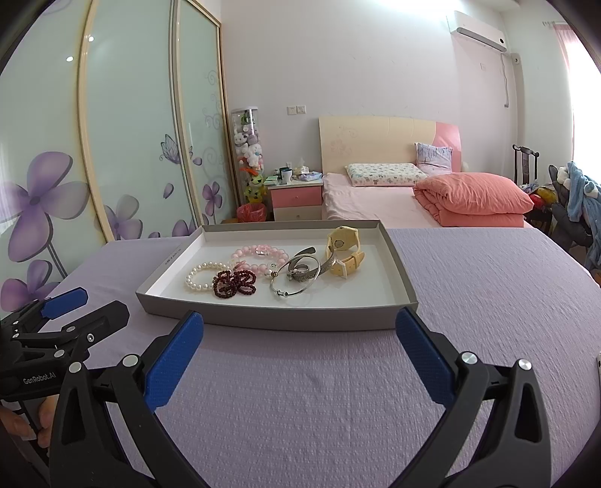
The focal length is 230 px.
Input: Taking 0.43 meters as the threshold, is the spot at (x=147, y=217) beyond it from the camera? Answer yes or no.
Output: Yes
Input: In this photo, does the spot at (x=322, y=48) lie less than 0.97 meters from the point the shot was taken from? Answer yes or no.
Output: No
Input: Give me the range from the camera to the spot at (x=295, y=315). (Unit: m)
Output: 0.21 meters
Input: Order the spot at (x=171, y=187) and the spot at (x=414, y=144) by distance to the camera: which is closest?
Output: The spot at (x=171, y=187)
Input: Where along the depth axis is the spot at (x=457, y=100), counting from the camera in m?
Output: 1.67 meters
